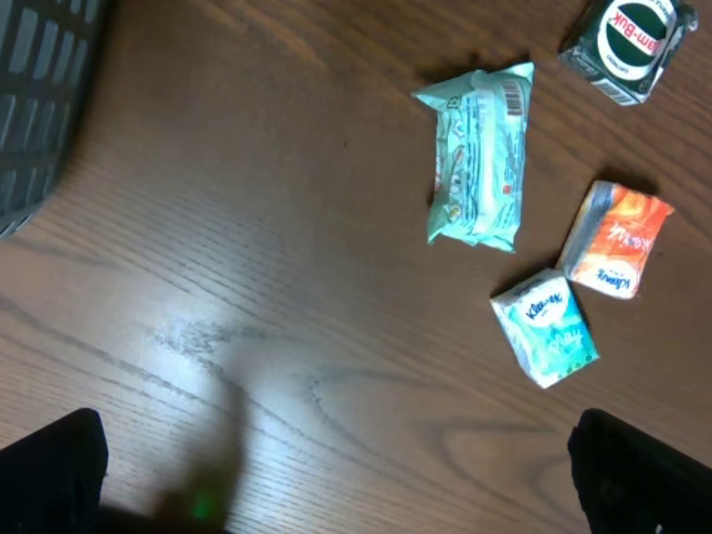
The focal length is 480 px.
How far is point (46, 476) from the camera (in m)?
0.080
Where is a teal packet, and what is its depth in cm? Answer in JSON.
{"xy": [481, 101], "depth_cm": 30.0}
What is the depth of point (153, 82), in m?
0.315
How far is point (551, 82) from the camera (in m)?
0.335
